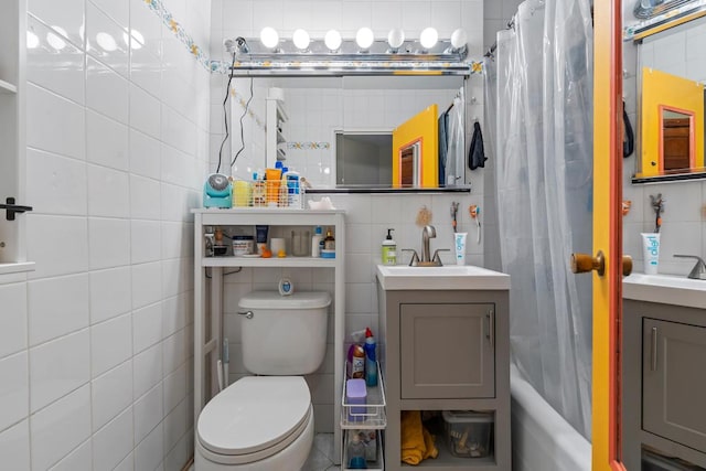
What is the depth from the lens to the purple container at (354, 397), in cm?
132.3
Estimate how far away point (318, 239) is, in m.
1.62
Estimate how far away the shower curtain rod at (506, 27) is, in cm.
171.2
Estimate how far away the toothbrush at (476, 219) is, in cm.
175.8
